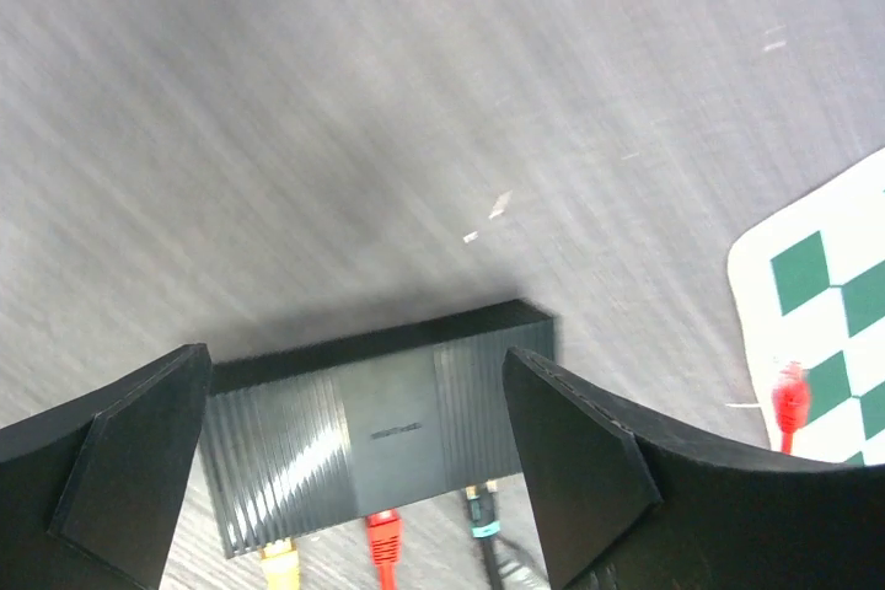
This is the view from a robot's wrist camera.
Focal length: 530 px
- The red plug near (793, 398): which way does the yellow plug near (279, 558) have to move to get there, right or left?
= right
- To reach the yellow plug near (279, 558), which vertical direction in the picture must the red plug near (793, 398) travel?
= down
